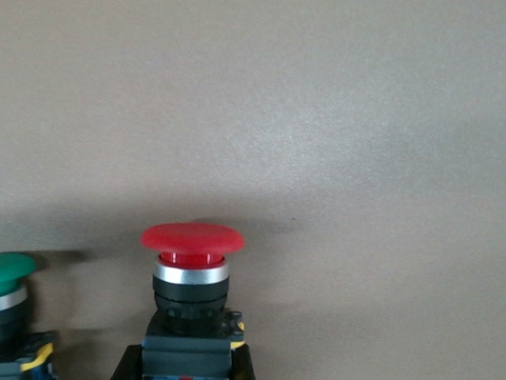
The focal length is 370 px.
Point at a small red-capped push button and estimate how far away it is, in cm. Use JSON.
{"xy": [188, 245], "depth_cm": 13.1}
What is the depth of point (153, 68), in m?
0.157
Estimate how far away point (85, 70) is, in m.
0.157
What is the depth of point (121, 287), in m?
0.167
